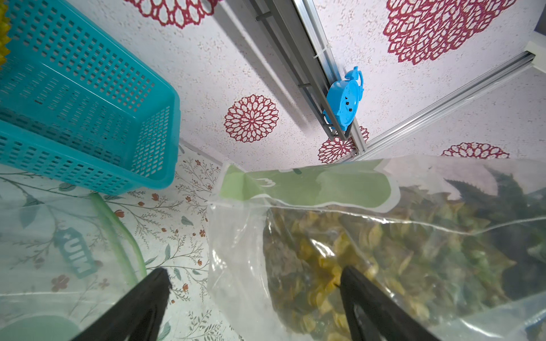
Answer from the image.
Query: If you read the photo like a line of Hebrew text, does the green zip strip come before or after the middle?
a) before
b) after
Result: b
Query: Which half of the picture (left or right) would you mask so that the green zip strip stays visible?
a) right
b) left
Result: a
